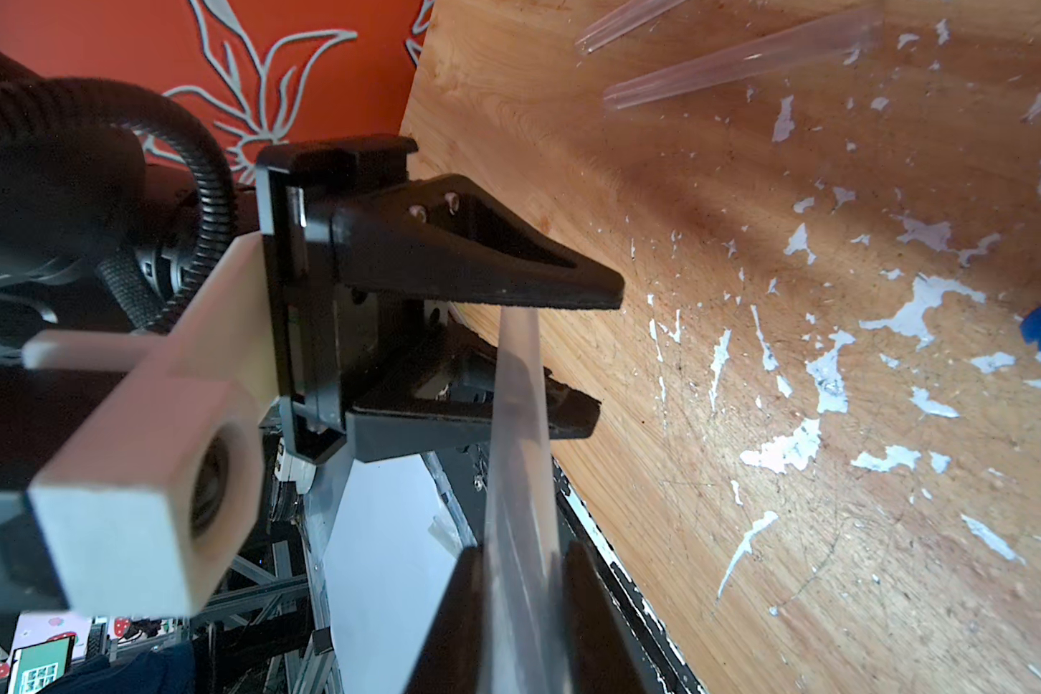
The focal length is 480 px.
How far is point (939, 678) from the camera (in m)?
0.163
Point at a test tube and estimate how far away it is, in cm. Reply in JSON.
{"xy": [843, 32], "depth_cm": 20.6}
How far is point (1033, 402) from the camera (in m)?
0.151
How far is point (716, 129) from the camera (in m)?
0.251
